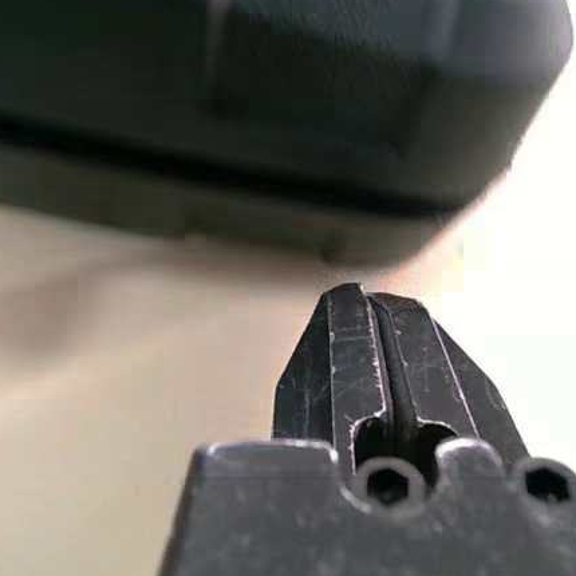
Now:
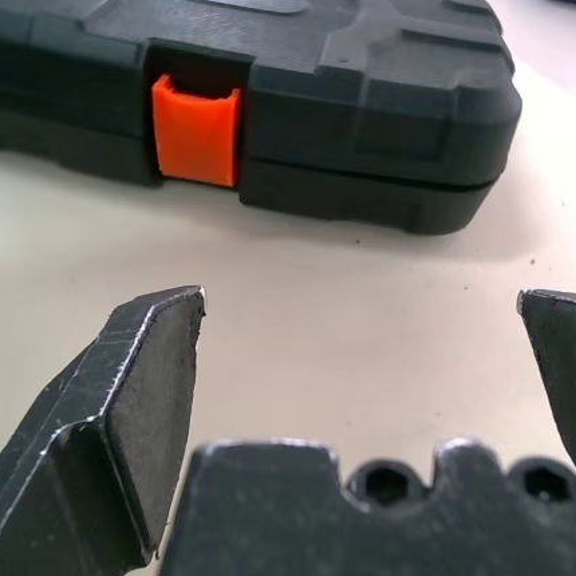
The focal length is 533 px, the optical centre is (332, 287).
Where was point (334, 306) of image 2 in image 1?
[271, 307]
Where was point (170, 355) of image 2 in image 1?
on the gripper
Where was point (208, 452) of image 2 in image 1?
on the gripper
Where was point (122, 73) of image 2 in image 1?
out of view
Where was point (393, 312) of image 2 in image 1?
hidden
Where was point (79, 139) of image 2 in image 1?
out of view
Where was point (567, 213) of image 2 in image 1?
[565, 113]
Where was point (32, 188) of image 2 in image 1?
out of view
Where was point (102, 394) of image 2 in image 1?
on the gripper
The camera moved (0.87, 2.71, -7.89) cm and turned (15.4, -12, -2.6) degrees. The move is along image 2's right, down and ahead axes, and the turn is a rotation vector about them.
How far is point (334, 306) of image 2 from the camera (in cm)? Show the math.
Match in image 1: (271, 307)
Lens distortion: small
Without the rotation = (271, 307) rotated by (-15.4, 12, 2.6) degrees = (379, 455)
Disparity in y = 455 - 306 = 149 px
Pixels from centre = 455 - 287 = 168 px
Depth = (focal length · move down - pixels from centre · move ahead) / disparity = (533 · 2.71 - 168 · (-7.89)) / 149 = (1444.43 - (-1325.52)) / 149 = 2769.95 / 149 = 18.6 cm
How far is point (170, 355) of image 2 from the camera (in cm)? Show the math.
Match in image 1: it moves with the camera, so can't triangulate
Depth ≈ 8.2 cm
